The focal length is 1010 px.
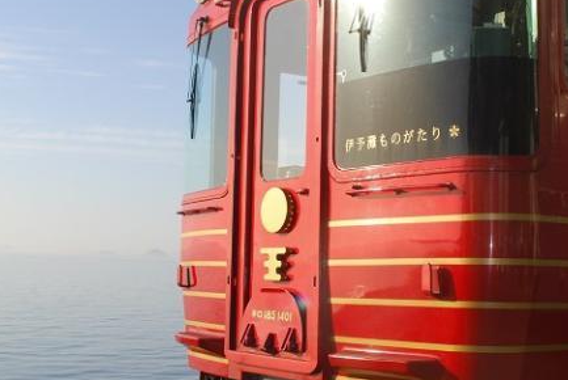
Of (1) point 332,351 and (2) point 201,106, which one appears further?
(2) point 201,106

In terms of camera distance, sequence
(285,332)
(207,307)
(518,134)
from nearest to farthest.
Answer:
(518,134) < (285,332) < (207,307)

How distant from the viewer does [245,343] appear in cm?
523

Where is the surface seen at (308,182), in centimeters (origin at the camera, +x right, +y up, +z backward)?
(12, 4, -490)

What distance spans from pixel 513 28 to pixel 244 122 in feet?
5.90

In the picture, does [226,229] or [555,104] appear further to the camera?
[226,229]

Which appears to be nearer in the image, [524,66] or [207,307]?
[524,66]

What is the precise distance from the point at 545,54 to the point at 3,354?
24.7m

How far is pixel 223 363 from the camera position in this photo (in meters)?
5.59

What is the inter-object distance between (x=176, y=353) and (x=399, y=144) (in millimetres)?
23578

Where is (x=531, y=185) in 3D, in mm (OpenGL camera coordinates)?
(1013, 19, -4101)

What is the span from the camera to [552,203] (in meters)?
4.17

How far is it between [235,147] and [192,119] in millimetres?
849

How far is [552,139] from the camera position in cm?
419

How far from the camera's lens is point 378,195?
4.49 metres

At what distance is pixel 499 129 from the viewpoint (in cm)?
412

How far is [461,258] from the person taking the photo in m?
4.05

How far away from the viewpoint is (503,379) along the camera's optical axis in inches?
161

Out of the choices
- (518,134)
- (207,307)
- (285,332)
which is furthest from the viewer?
(207,307)

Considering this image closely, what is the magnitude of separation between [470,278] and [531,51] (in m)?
1.00

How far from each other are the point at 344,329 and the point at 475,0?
5.16 feet

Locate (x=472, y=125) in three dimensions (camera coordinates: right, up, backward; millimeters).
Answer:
(779, 268, -4141)

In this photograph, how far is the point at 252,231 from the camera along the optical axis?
5409 millimetres
